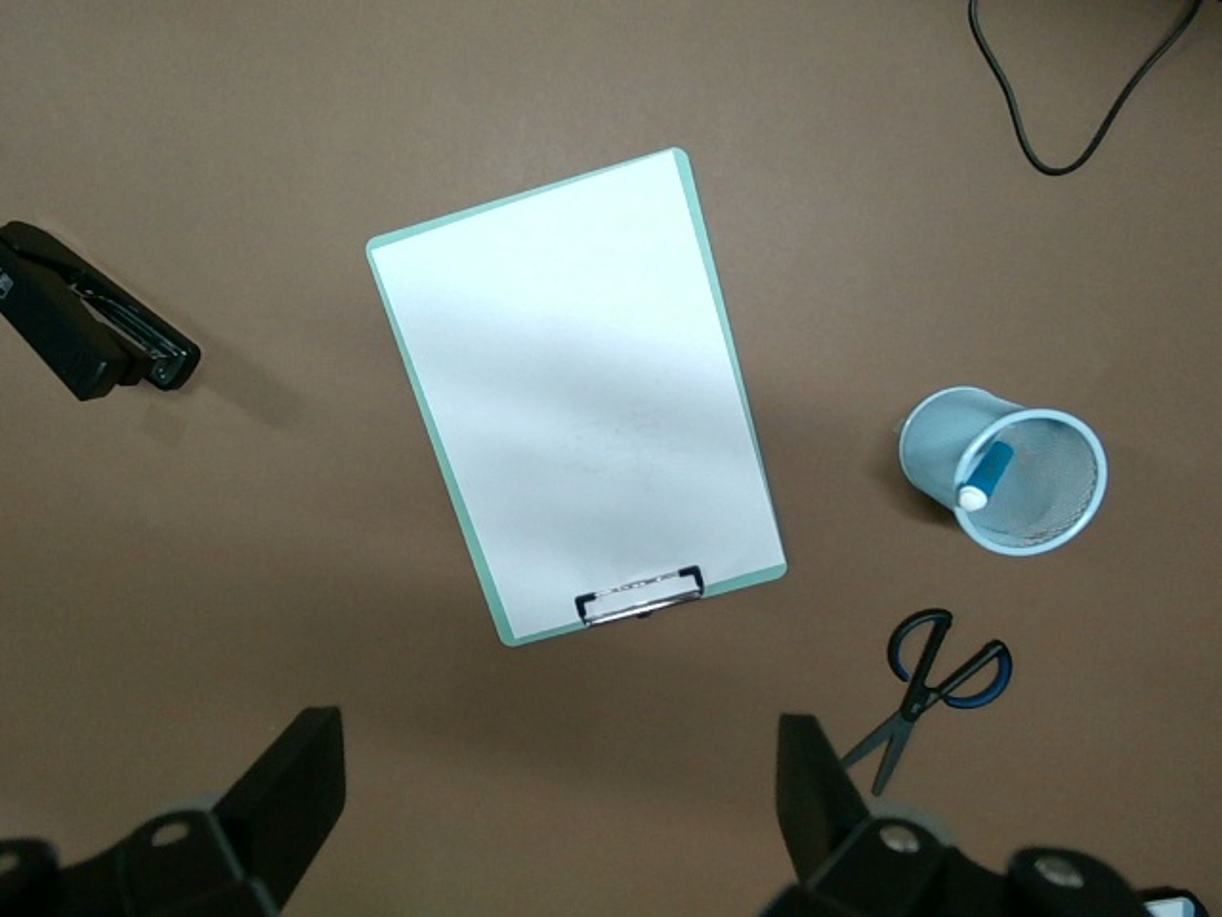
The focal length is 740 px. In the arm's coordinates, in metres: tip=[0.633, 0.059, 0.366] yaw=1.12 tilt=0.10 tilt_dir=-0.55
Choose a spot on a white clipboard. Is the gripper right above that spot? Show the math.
White clipboard: pixel (558, 310)
Going straight down, the gripper lands at: (599, 437)
Offset right in the image ≈ -0.026 m
Offset up in the image ≈ 0.088 m
Image right, in the arm's axes = (cos(yaw), sin(yaw)) = (cos(1.12), sin(1.12)) = (0.436, 0.900)
Image up, in the arm's axes = (-sin(yaw), cos(yaw)) = (-0.900, 0.436)
Move = offset right × image right + offset up × image up = -0.026 × (0.436, 0.900) + 0.088 × (-0.900, 0.436) = (-0.091, 0.015) m
Goal = tip + move = (0.633, 0.059) + (-0.091, 0.015) = (0.542, 0.074) m
Length of the move = √((-0.091)² + 0.015²) = 0.092 m
Lined up (within 0.02 m)? 0.092 ≥ 0.02, so no
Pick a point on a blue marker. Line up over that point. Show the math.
Blue marker: pixel (974, 495)
Going straight down, the gripper lands at: (599, 437)
Offset right in the image ≈ 0.214 m
Offset up in the image ≈ -0.015 m
Image right, in the arm's axes = (cos(yaw), sin(yaw)) = (cos(1.12), sin(1.12)) = (0.436, 0.900)
Image up, in the arm's axes = (-sin(yaw), cos(yaw)) = (-0.900, 0.436)
Move = offset right × image right + offset up × image up = 0.214 × (0.436, 0.900) + (-0.015) × (-0.900, 0.436) = (0.107, 0.186) m
Goal = tip + move = (0.633, 0.059) + (0.107, 0.186) = (0.740, 0.245) m
Length of the move = √(0.107² + 0.186²) = 0.215 m
Lined up before moving (within 0.02 m)? 0.215 ≥ 0.02, so no
